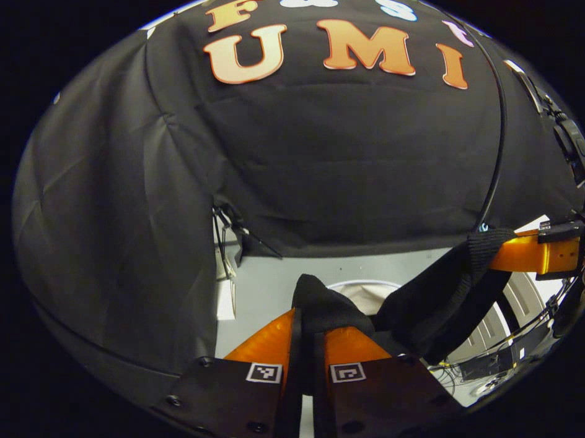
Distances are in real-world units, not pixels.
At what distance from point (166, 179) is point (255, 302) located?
0.756 metres

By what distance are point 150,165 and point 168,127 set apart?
0.646 ft

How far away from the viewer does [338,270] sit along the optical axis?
3.331 ft

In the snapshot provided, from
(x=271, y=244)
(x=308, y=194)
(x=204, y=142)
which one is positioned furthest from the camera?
(x=271, y=244)

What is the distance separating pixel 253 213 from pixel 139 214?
0.570 metres

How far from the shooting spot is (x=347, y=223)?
1.001m

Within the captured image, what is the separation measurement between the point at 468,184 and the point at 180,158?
128.6cm

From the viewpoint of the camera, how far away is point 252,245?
1.106 meters

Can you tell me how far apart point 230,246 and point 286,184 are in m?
0.556

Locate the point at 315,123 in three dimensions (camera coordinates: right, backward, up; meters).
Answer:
(0.086, -0.707, 0.437)

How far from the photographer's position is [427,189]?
0.757m

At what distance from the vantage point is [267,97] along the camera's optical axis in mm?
626

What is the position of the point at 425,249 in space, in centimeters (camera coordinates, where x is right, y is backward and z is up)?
(78.0, -96.5, -20.4)

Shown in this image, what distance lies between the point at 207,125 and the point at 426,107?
2.889ft

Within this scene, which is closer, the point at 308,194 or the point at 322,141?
the point at 322,141

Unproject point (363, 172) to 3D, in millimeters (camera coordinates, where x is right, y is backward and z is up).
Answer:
(312, -816, 235)

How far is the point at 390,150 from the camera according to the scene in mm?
713

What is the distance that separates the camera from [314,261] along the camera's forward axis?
107.5cm

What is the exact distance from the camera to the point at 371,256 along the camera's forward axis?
3.483 feet

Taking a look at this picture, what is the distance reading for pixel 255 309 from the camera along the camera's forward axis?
0.865 meters

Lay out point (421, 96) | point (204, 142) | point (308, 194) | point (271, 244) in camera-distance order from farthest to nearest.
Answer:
point (271, 244)
point (308, 194)
point (204, 142)
point (421, 96)

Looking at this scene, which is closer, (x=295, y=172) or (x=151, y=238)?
(x=151, y=238)

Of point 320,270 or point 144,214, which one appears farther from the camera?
point 320,270
